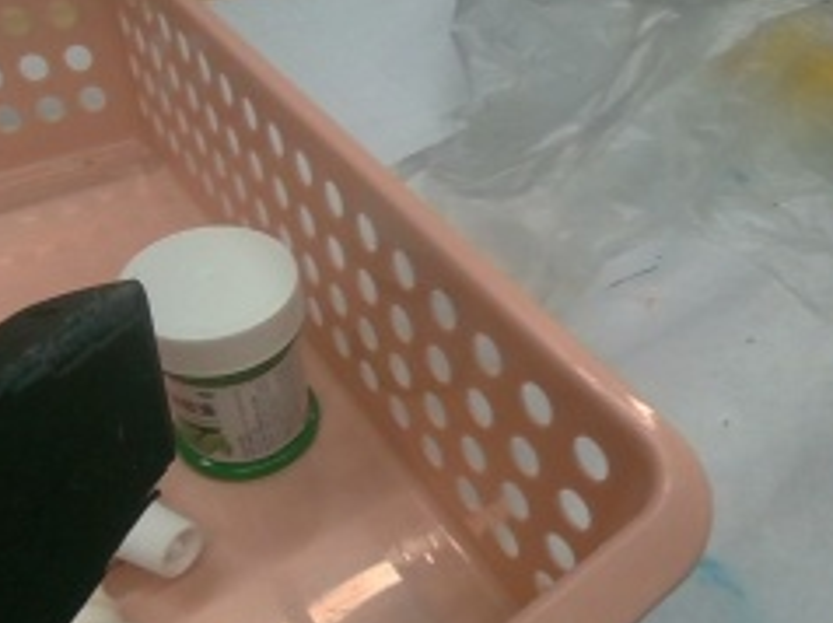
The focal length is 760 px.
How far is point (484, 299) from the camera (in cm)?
14.1
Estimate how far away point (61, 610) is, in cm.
6.5
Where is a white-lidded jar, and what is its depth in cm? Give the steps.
Position in the image: (215, 274)
Opposite edges: (197, 230), (273, 471)
Size in pixels = √((273 − 197)² + (471 − 230)²) = 253 px
True size ≈ 6.4 cm
Depth = focal length × true size / size in pixels = 760 × 6.4 / 253 = 19.2 cm
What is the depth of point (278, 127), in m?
0.189
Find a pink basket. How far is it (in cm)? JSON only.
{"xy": [428, 572], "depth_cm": 18.8}
